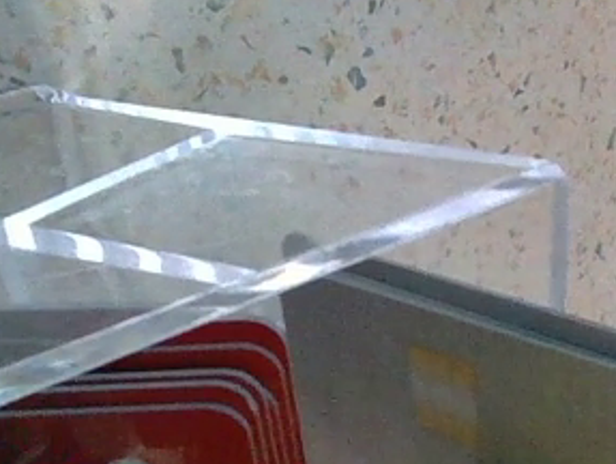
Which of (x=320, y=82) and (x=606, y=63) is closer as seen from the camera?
(x=320, y=82)

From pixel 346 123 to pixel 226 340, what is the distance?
0.269 ft

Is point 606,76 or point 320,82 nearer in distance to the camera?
point 320,82

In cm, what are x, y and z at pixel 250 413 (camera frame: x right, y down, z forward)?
(-0.5, 1.6, 7.7)

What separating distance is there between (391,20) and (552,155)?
6.8 cm

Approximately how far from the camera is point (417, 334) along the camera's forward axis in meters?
0.084

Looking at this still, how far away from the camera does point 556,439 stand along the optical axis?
7.8 cm

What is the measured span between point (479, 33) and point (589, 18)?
42mm

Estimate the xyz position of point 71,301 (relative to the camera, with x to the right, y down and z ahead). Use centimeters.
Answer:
(-1.9, 0.6, 7.2)

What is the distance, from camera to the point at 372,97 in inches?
5.99

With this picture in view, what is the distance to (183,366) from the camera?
0.075 meters

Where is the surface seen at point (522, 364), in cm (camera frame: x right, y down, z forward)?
(2.0, 1.3, 7.7)

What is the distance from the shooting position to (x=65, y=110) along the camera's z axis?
0.117 metres

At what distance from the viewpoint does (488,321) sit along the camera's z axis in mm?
80

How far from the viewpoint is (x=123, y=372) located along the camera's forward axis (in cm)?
7.4

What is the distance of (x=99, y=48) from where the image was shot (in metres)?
0.117

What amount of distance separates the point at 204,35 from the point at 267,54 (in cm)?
1.2

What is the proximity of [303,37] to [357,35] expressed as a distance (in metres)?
0.012

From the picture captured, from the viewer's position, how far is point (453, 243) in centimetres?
18.2
